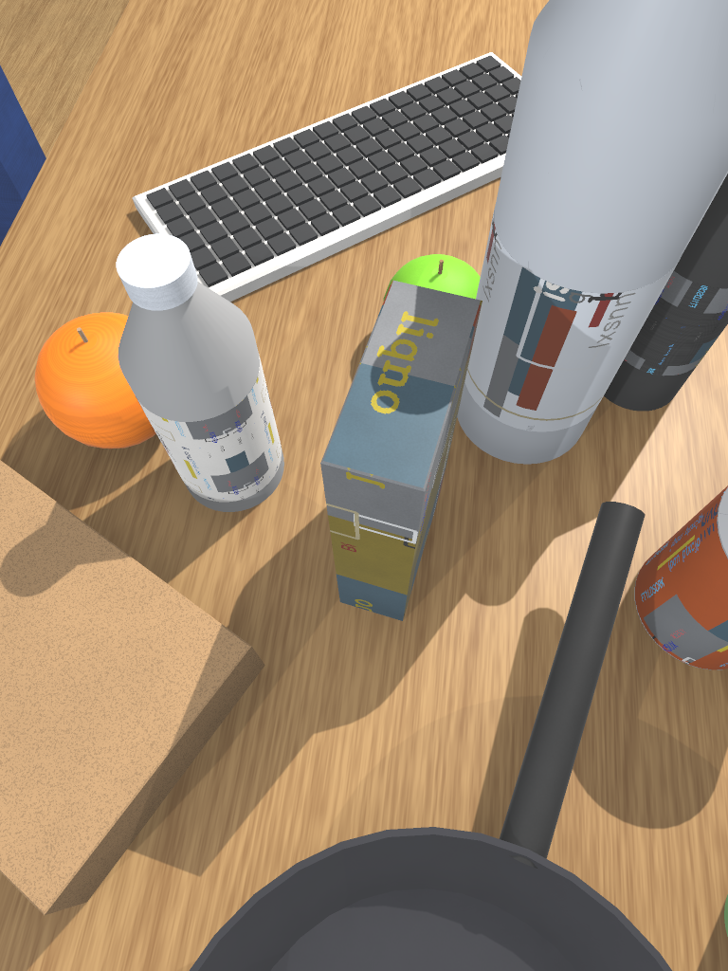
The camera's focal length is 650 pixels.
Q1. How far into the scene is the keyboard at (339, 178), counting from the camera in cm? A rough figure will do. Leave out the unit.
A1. 52

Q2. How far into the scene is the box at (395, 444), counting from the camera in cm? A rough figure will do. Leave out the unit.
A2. 23

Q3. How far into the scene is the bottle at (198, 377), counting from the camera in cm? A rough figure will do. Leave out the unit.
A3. 29

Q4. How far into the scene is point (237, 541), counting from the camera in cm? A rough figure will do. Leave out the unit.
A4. 40

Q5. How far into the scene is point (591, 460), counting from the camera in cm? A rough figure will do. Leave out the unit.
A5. 42

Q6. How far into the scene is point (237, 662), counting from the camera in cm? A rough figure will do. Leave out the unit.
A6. 32

